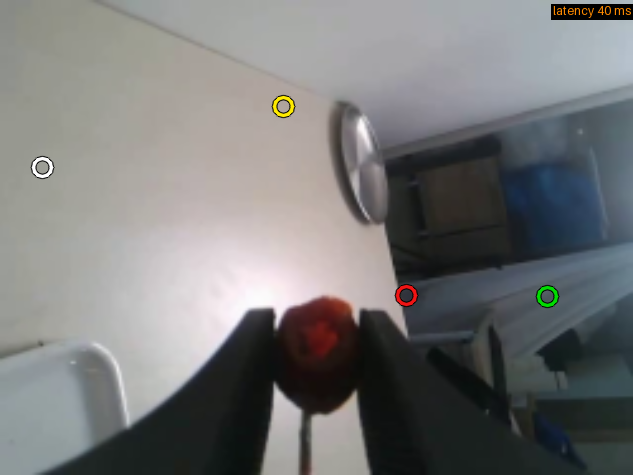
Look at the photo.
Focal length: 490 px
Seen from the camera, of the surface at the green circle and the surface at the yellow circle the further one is the surface at the green circle.
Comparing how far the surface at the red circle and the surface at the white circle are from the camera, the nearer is the surface at the white circle.
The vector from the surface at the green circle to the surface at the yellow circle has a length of 6.3 ft.
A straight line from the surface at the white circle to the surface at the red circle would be 7.2 ft long.
